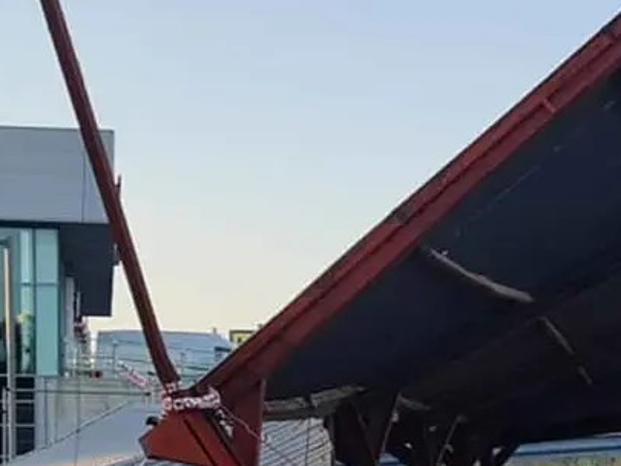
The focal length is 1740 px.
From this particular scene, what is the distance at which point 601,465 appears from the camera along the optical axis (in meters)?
31.2

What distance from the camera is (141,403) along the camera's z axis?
2722 cm

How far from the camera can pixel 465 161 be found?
9280mm

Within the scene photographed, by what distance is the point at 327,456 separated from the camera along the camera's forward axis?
16.8 m

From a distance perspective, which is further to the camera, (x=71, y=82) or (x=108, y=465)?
(x=108, y=465)

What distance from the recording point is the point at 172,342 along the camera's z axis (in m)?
62.3

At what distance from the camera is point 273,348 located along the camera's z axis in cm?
947

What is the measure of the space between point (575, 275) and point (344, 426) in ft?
6.43

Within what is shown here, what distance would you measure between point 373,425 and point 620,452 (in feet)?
68.0

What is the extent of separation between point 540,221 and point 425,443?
584cm

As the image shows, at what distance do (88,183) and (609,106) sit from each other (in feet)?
105

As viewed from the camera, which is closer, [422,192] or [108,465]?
[422,192]

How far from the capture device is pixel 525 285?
11.6 meters

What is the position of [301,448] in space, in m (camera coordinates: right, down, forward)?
(-0.10, 2.32, 18.66)

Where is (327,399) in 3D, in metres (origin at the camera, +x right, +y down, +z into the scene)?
(0.12, 1.14, 11.84)

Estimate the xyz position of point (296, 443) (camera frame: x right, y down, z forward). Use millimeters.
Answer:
(-152, 2321, 19085)

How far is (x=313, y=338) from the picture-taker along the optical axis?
9.51 meters

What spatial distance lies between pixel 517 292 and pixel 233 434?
2.80m

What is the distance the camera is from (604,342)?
15.0 m

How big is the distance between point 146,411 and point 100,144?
571 inches
